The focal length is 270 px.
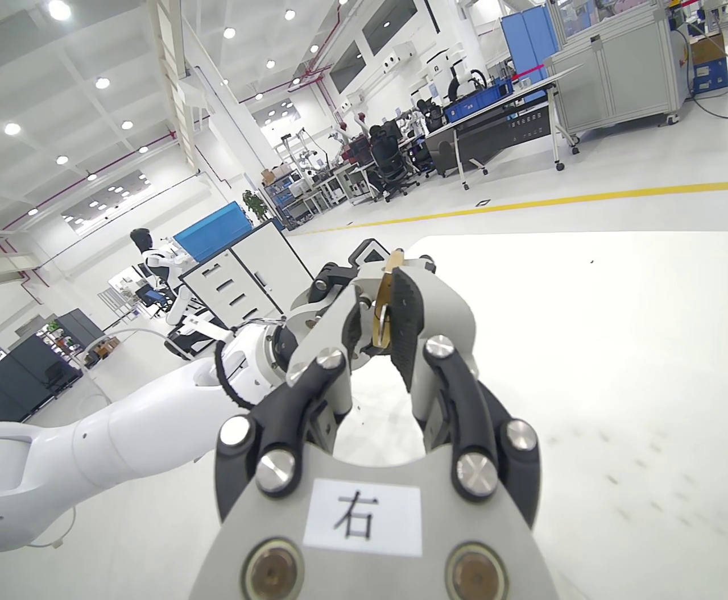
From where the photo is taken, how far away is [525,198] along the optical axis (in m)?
2.194

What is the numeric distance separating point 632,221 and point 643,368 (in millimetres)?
1656

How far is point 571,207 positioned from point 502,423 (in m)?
2.197

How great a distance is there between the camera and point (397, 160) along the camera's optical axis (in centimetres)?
444.8

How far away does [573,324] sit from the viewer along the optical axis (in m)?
0.310

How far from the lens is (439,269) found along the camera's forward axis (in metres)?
0.565

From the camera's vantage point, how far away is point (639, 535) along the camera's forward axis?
0.153 metres

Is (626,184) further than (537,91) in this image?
No

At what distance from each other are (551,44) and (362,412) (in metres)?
7.848

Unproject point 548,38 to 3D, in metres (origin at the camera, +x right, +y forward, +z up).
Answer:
(3.621, 5.129, 4.906)

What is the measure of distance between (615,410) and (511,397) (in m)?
0.089

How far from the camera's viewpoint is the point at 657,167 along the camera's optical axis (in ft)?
5.290

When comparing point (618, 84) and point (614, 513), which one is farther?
point (618, 84)

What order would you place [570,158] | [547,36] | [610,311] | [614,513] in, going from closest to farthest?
[614,513]
[610,311]
[570,158]
[547,36]

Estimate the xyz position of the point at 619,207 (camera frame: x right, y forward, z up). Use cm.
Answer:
(145.8, 151.2, 41.9)

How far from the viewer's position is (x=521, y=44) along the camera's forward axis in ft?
16.497

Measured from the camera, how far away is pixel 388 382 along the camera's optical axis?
39.8cm
